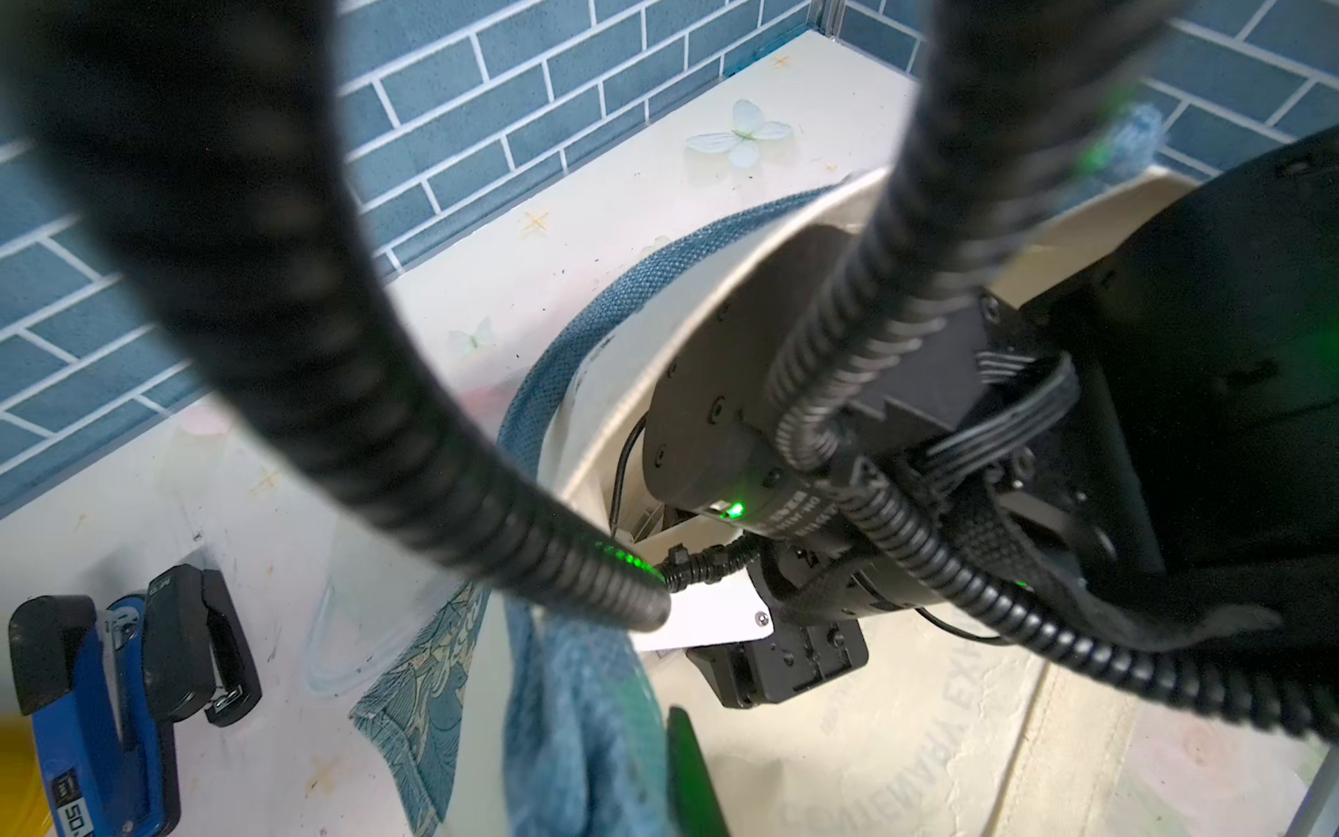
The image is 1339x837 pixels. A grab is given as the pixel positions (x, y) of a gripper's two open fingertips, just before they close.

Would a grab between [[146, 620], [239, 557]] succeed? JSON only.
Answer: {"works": false, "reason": "off_balance"}

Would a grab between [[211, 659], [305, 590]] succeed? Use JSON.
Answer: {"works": false, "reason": "finger_hits_object"}

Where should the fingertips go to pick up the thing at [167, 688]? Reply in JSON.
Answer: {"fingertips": [[172, 736], [264, 683]]}

